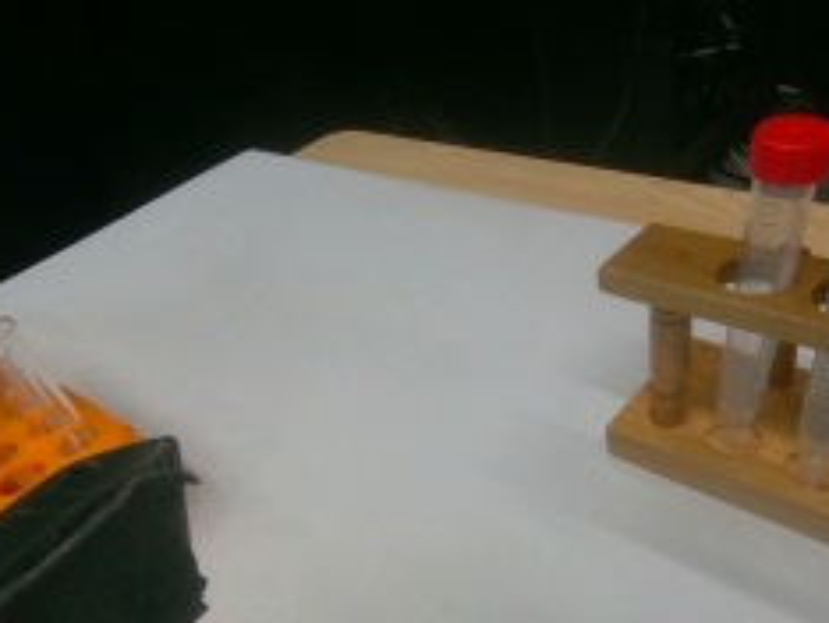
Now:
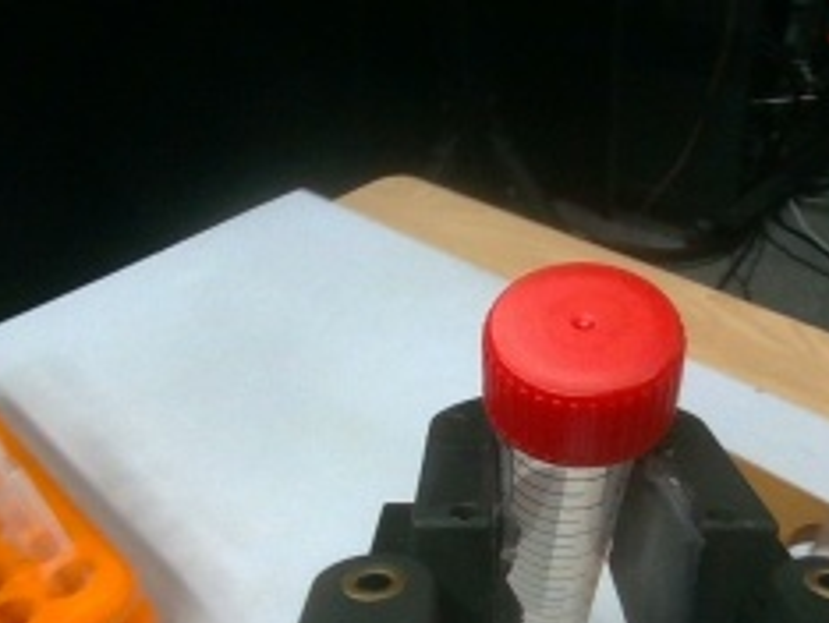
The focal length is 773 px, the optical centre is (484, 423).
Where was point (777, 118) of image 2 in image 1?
[705, 71]
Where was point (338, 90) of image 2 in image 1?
[276, 92]
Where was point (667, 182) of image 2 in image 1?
[608, 143]
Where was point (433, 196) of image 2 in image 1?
[377, 142]
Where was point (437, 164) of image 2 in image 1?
hidden
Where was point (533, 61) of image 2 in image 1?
[462, 43]
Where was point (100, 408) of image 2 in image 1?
[83, 346]
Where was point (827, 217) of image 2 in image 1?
hidden
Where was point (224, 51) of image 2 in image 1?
[159, 62]
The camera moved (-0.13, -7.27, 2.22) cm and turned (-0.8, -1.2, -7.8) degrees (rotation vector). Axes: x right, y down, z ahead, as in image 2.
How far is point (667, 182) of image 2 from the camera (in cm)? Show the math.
In image 1: (608, 143)
Lens distortion: small
With the camera's turn undone = (608, 143) rotated by (0.8, 1.2, 7.8) degrees = (663, 150)
Shift in y = 150 - 182 = -32 px
Pixels from centre = 150 - 423 = -273 px
Depth = (focal length * move down - pixels from centre * move ahead) / shift = (773 * (-7.27) - (-273) * 2.22) / (-32) = (-5619.71 - (-606.06)) / (-32) = -5013.65 / (-32) = 156.7 cm
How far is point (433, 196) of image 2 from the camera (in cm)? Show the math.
In image 1: (377, 142)
Lens distortion: small
With the camera's turn undone = (377, 142) rotated by (0.8, 1.2, 7.8) degrees = (433, 119)
Shift in y = 119 - 196 = -77 px
Pixels from centre = 119 - 423 = -304 px
Depth = (focal length * move down - pixels from centre * move ahead) / shift = (773 * (-7.27) - (-304) * 2.22) / (-77) = (-5619.71 - (-674.88)) / (-77) = -4944.83 / (-77) = 64.2 cm
